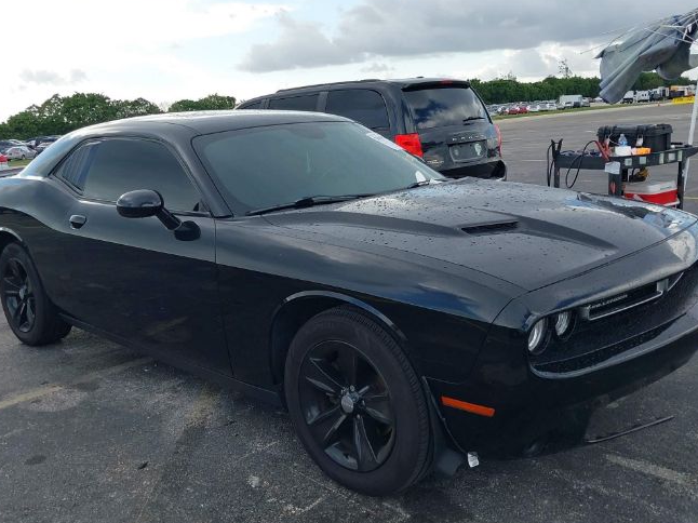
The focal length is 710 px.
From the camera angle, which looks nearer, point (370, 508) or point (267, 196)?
point (370, 508)

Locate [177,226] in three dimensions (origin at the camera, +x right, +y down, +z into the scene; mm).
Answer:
(-852, -175, 3520)

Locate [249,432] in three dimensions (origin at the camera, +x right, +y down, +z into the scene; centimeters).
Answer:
(-50, 86, 358)

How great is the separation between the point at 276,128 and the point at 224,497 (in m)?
2.03

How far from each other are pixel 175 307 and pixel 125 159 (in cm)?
107

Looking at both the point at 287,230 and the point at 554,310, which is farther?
the point at 287,230

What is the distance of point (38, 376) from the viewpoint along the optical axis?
458cm

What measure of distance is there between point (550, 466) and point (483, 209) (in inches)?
45.9

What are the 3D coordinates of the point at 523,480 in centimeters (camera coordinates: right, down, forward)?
(73, 91, 301)

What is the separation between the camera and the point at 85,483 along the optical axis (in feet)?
10.4

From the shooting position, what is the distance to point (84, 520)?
2.89 metres

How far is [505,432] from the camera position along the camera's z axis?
249 centimetres

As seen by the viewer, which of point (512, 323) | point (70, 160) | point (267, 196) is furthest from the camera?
point (70, 160)

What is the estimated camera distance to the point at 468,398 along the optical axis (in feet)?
8.09

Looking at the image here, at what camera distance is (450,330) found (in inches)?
96.8

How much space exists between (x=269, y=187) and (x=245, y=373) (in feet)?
3.06

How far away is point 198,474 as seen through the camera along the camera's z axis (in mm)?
3195

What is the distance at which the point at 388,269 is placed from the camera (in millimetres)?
2672

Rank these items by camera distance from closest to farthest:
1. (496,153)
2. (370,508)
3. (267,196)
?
1. (370,508)
2. (267,196)
3. (496,153)

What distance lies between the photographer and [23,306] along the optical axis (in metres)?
5.15

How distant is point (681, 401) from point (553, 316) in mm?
1592

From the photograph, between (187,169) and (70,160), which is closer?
(187,169)

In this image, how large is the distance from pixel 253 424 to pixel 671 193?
18.4 ft
